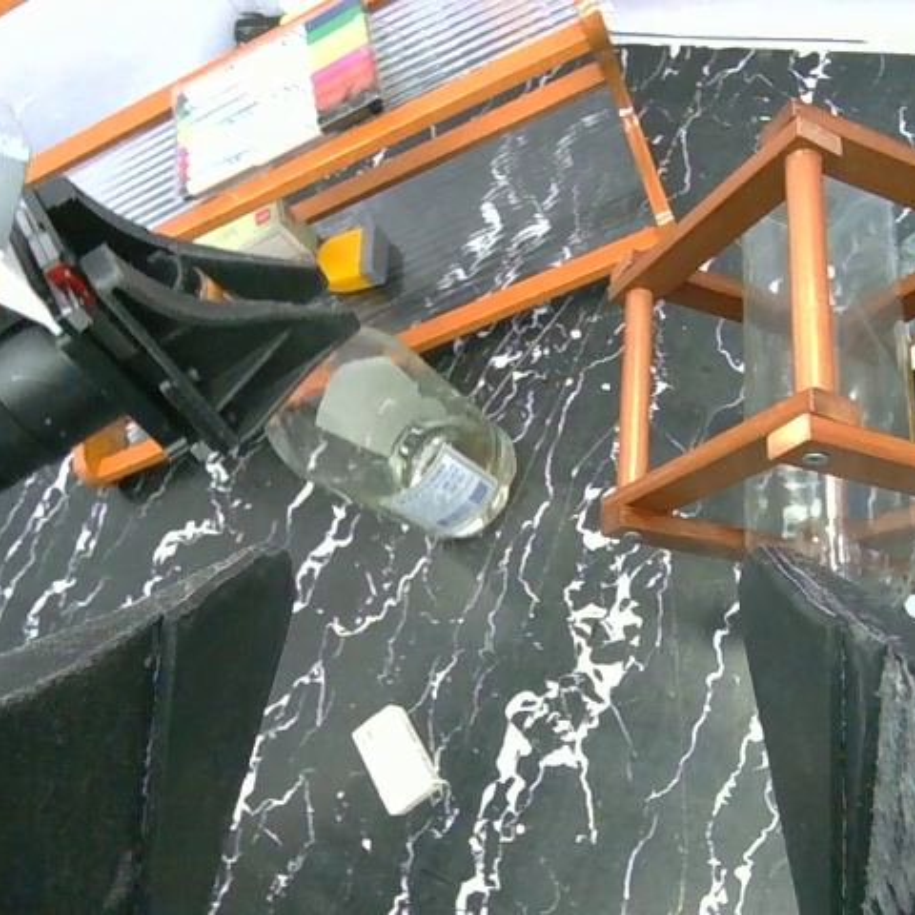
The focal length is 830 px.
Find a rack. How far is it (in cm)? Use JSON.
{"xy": [809, 437], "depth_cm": 23.7}
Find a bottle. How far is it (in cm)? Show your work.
Pixel: (376, 429)
Edges: (353, 503), (452, 387)
Size in pixels = sqrt((452 - 353)^2 + (503 - 387)^2) = 153 px
Physical size: about 8.5 cm
Depth = focal length * physical size / size in pixels = 830 * 8.5 / 153 = 46.1 cm
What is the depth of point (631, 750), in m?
0.454
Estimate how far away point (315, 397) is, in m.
0.412
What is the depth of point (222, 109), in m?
0.519
